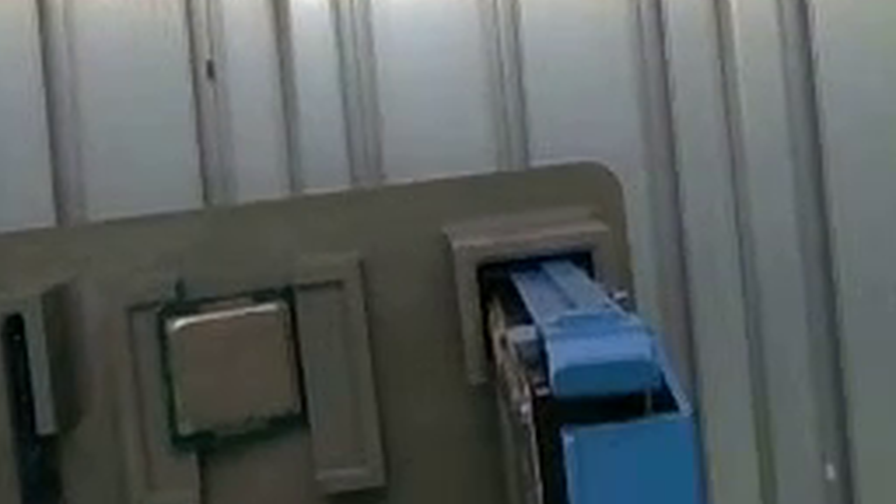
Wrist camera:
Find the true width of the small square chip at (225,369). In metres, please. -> ~0.03 metres
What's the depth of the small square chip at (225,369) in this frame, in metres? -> ~0.36 metres
